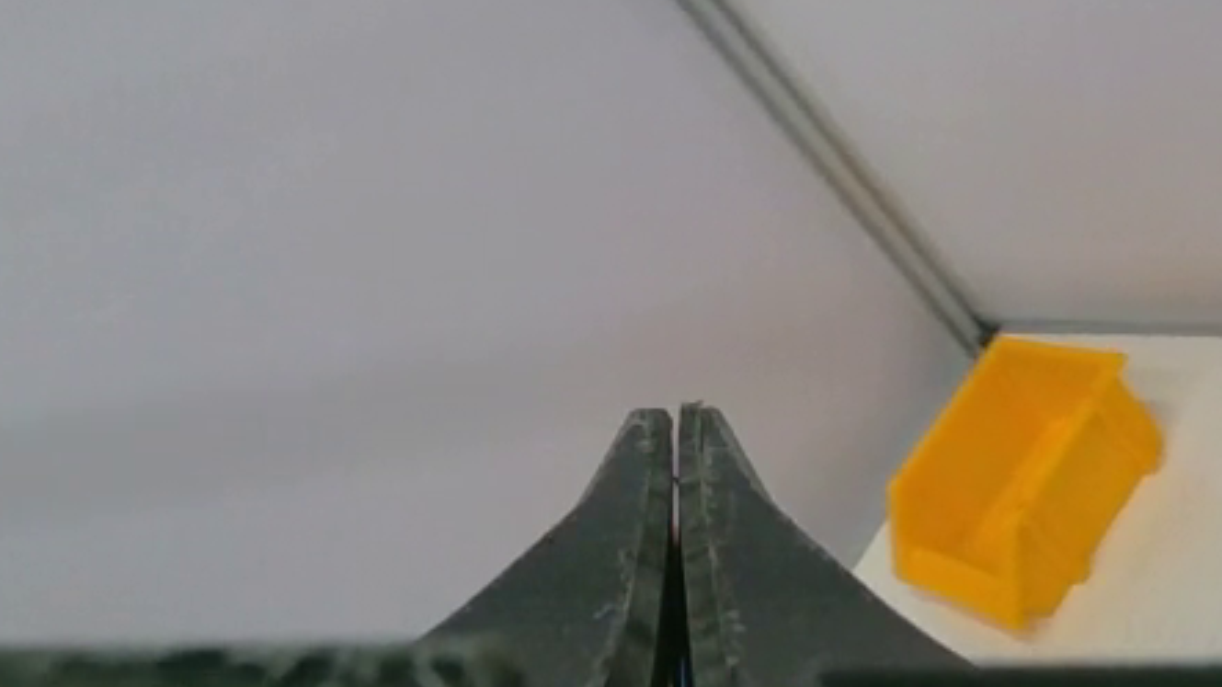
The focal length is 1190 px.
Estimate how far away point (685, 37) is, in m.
0.877
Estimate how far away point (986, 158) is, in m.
0.851
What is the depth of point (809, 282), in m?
0.946
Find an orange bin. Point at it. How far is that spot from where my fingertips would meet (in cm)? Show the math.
Where the fingertips would meet: at (679, 429), depth: about 14.9 cm
Orange bin: at (1024, 525), depth: about 71.2 cm
Forward = object depth - fingertip depth = 71.2 - 14.9 = 56.3 cm
Right of the fingertips: about 20.2 cm
Down from the fingertips: about 12.5 cm
Total distance = sqrt(forward^2 + right^2 + down^2) = sqrt(56.3^2 + 20.2^2 + 12.5^2) = 61.1 cm
